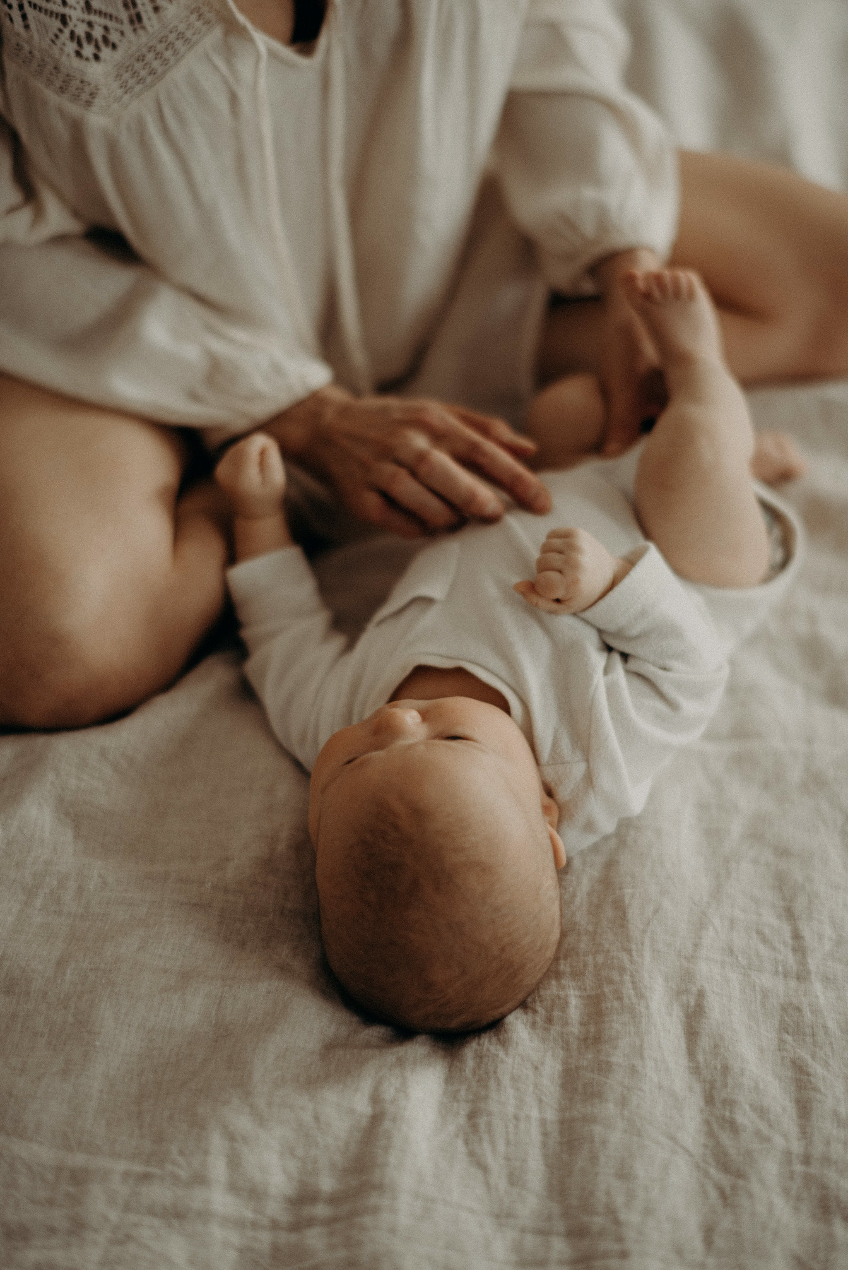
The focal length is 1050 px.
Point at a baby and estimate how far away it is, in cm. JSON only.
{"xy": [509, 682], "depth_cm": 44.4}
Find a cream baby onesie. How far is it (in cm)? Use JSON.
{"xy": [518, 649], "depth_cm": 44.6}
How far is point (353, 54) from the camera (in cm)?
48.7
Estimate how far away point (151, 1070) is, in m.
0.371
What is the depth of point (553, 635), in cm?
45.2
